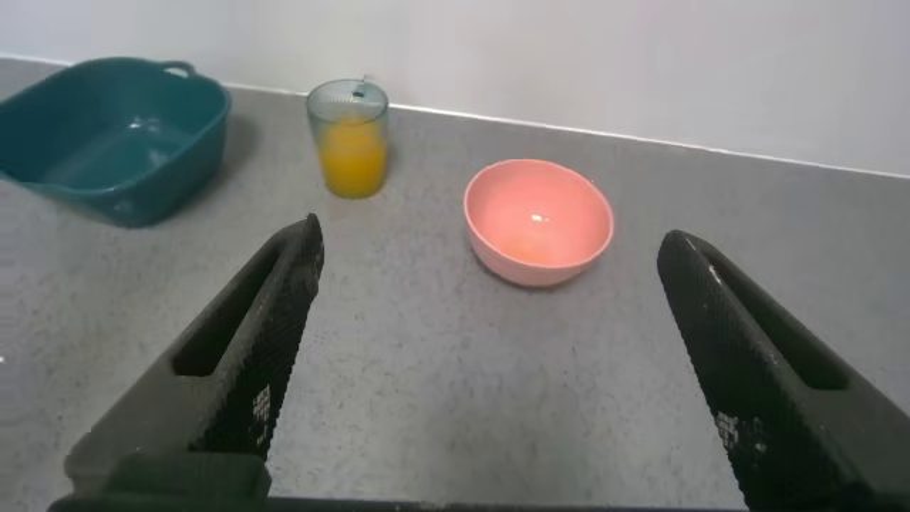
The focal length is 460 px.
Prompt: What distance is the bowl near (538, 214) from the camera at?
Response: around 51.3 cm

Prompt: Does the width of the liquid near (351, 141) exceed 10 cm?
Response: no

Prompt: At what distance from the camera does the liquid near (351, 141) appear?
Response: around 47.6 cm

